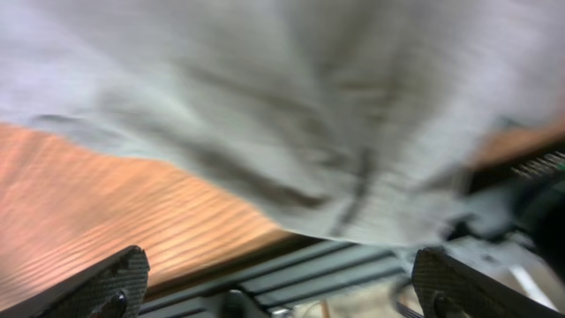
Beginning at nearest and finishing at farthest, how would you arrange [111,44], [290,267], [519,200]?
[519,200] < [111,44] < [290,267]

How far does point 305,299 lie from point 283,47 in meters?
0.20

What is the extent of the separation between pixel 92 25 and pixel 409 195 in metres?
0.21

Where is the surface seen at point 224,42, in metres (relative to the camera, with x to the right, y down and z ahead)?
(-0.031, -0.065, 0.160)

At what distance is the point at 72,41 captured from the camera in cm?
17.0

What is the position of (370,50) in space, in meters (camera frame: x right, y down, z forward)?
(0.049, -0.058, 0.154)

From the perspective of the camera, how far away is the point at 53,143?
0.21 m

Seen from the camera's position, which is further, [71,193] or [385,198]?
[71,193]

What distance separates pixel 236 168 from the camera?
20.3cm

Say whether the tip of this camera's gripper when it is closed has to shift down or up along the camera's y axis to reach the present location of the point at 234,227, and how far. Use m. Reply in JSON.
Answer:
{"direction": "down", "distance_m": 0.022}

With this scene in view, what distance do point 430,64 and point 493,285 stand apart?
0.12 m

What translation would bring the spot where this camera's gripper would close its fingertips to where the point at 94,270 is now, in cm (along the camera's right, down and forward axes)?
(-4.7, -0.6, -2.3)

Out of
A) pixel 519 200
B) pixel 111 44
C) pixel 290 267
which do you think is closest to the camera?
pixel 519 200

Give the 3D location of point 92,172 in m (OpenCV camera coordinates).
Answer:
(-0.146, 0.012, 0.221)

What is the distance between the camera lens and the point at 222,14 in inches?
6.02

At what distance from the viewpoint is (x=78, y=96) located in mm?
188

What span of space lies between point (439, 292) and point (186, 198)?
0.606ft

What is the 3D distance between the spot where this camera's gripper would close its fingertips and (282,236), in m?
0.14

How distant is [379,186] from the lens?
0.611ft

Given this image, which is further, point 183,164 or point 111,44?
point 183,164

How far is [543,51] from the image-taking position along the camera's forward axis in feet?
0.47

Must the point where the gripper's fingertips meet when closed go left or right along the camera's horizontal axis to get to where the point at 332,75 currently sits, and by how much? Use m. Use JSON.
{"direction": "right", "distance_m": 0.030}

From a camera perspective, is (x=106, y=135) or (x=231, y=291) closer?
(x=106, y=135)

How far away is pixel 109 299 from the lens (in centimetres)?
7.6

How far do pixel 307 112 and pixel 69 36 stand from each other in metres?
0.15

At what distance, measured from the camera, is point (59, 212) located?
249 millimetres

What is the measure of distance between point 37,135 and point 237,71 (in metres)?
0.16
